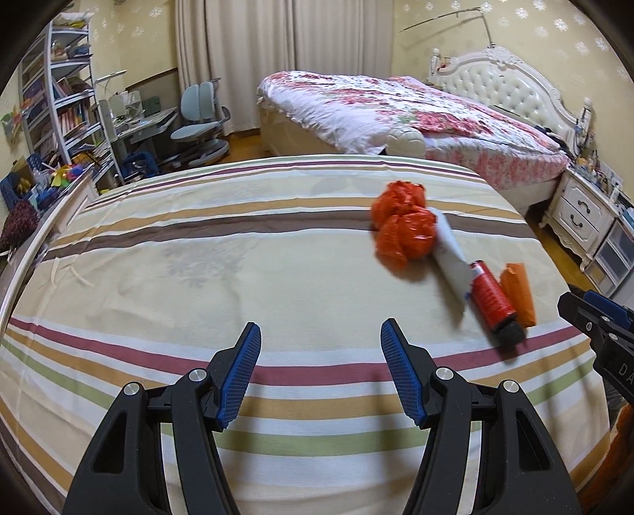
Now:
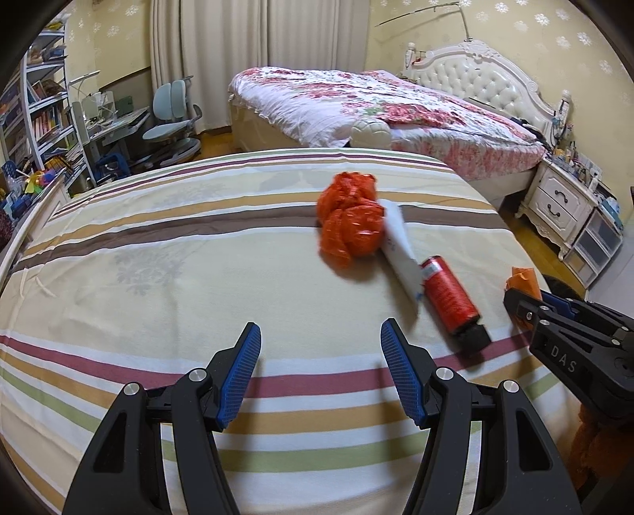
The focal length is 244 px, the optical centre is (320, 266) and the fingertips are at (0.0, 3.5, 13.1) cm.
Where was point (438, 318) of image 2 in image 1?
[480, 316]
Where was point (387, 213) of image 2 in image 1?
[438, 220]
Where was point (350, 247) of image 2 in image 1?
[406, 250]
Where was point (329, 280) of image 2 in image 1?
[385, 279]
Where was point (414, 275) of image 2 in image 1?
[464, 277]
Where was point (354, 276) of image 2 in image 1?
[408, 276]
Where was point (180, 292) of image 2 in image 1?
[242, 286]
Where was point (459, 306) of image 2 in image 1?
[499, 305]
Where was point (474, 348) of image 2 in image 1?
[510, 343]
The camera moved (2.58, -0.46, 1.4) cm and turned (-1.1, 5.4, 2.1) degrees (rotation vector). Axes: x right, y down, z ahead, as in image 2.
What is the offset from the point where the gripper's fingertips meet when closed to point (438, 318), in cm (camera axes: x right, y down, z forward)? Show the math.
Same point in image 1: (480, 316)
Lens distortion: too large to triangulate
Estimated depth ≈ 14.4 cm
Right of the camera ≈ 7.7 cm
Down from the camera ≈ 3.4 cm
Offset = (right, down, depth) − fingertips = (7.7, 3.4, 14.4) − (0.0, 3.5, 13.1) = (7.7, -0.1, 1.3) cm
Between the fingers? no
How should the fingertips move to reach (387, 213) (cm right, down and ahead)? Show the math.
Same point in image 1: (438, 220)
Lens distortion: too large to triangulate
Estimated depth ≈ 16.9 cm
Right of the camera ≈ 4.9 cm
Down from the camera ≈ -3.8 cm
Offset = (right, down, depth) − fingertips = (4.9, -3.8, 16.9) − (0.0, 3.5, 13.1) = (4.9, -7.3, 3.8) cm
Between the fingers? no
